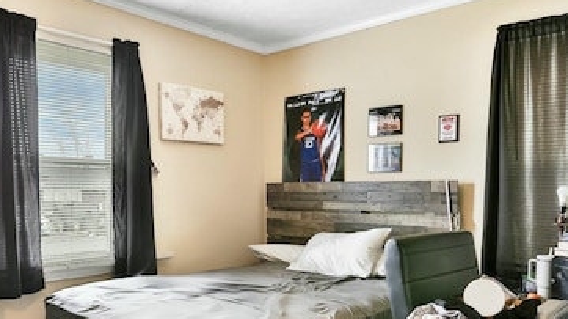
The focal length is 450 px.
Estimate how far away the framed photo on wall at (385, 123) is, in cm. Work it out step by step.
Opposite edges: (367, 121), (403, 121)
Physical size ≈ 28.5 cm
Apparent size = 403 - 367 = 36 px
Depth = focal length × physical size / apparent size = 450 × 28.5 / 36 = 356.2 cm
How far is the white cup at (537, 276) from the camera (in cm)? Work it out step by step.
Opposite edges: (548, 253), (543, 299)
Physical size ≈ 25.1 cm
Apparent size = √((548 - 543)² + (299 - 253)²) = 46 px
Depth = focal length × physical size / apparent size = 450 × 25.1 / 46 = 245.5 cm
